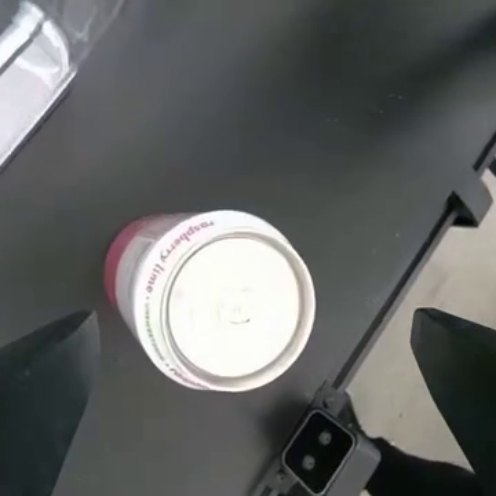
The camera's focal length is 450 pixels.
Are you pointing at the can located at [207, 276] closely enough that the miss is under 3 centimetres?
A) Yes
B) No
A) Yes
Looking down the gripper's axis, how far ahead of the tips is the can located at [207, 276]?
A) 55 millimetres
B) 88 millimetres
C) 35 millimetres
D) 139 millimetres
C) 35 millimetres
